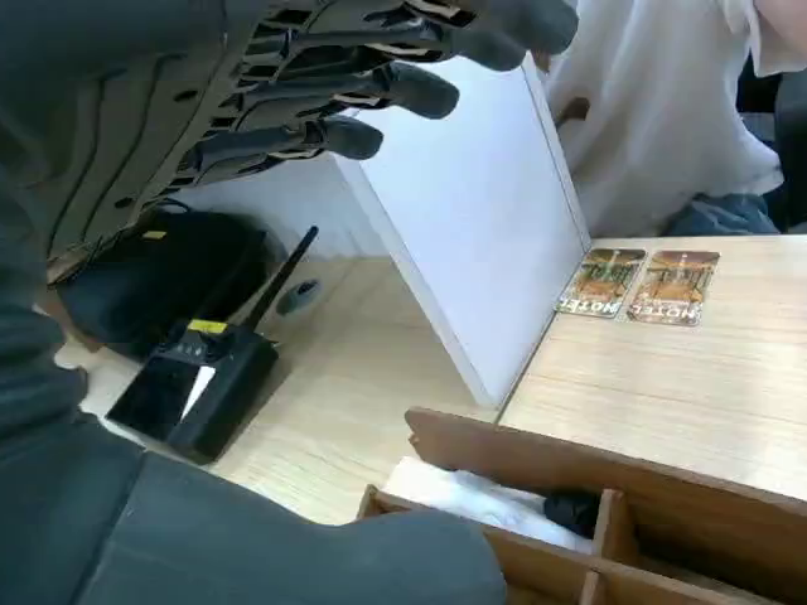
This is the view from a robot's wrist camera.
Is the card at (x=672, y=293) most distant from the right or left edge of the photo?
left

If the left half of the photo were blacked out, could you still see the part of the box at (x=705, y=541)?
yes

